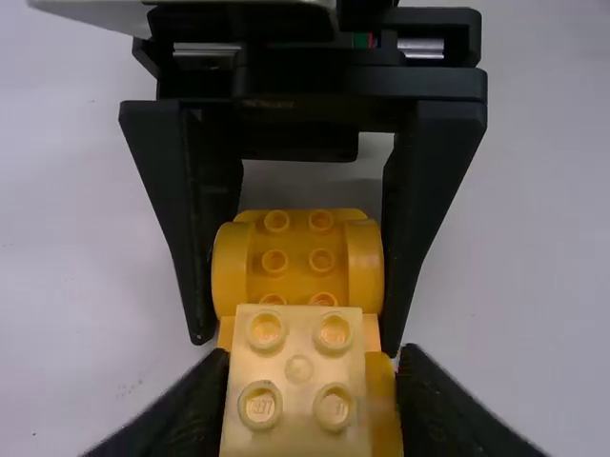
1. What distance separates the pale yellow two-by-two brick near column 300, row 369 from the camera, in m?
approx. 0.087 metres
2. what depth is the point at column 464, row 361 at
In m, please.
approx. 0.132 metres
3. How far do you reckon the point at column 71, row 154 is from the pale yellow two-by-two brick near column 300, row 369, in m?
approx. 0.174 metres
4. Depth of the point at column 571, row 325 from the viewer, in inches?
approx. 5.5 inches
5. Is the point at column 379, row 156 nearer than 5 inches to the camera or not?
nope
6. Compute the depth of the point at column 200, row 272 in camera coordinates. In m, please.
approx. 0.122 metres
